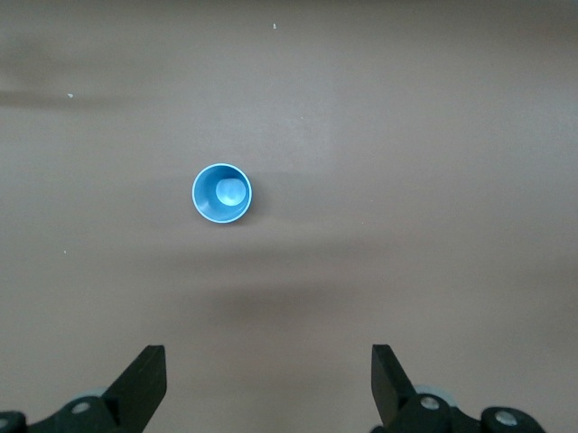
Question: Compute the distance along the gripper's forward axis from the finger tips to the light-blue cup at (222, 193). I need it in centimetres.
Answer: Around 39.8 cm forward.

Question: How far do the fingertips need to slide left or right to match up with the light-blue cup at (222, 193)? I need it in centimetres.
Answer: 10.0 cm to the left, approximately.

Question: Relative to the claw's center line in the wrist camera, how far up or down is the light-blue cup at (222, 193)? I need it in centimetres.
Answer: Nudge it 7.0 cm up.

